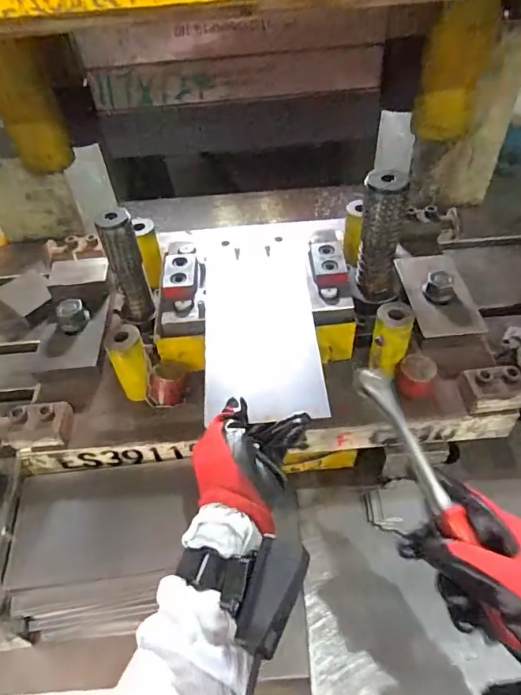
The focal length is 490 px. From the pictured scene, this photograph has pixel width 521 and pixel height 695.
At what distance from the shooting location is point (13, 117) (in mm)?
339

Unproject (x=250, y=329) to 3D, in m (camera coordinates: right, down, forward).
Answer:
(-0.011, -0.020, 0.552)

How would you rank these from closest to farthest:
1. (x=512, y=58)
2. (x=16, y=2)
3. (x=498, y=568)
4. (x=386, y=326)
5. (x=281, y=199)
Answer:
(x=16, y=2), (x=498, y=568), (x=386, y=326), (x=512, y=58), (x=281, y=199)

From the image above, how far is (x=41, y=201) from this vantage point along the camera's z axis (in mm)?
986

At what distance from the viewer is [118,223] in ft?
1.765

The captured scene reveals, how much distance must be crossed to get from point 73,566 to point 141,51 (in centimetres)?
49.9

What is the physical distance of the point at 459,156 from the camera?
0.981m

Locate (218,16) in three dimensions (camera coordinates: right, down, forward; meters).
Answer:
(-0.029, -0.228, 0.340)

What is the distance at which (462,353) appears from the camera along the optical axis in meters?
0.624

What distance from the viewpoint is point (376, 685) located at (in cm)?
50.8

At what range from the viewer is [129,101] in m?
0.378

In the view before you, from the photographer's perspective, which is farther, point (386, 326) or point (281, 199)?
point (281, 199)

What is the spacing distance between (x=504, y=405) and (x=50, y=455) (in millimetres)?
521

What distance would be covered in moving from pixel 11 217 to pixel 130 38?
0.782 meters

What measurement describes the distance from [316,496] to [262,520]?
0.284 m

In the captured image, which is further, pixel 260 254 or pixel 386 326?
pixel 260 254

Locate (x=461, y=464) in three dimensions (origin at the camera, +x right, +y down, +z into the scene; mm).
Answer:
(268, 157, 661)

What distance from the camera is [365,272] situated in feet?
2.015

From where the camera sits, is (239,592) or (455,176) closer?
(239,592)

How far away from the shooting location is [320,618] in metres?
0.549

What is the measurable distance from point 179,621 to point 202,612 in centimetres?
1.6

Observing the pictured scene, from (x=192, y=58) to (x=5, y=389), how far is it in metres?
0.673

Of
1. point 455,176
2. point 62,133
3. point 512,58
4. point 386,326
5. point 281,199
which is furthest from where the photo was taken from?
point 281,199
